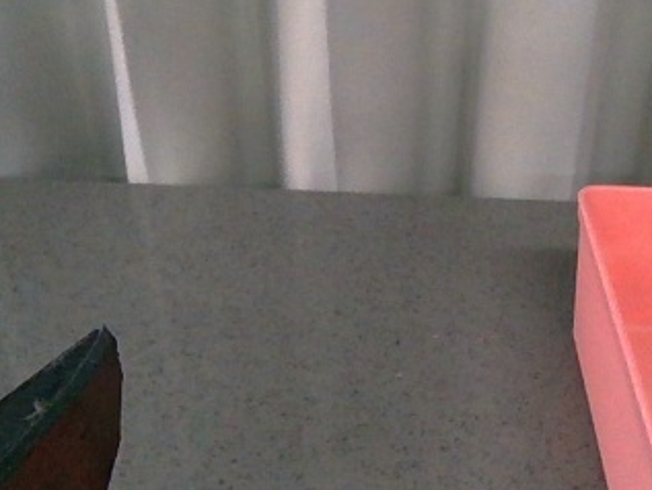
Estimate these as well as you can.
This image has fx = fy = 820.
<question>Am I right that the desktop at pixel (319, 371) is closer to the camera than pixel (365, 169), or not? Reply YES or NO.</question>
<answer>YES.</answer>
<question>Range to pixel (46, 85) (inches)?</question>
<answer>28.7in.</answer>
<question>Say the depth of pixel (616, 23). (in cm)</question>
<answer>61.5cm.</answer>
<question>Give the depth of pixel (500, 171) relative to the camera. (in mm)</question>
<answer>694mm.</answer>
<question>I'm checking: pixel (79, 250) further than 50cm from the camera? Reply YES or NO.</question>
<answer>YES.</answer>
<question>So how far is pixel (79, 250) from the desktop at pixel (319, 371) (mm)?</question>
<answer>235mm.</answer>
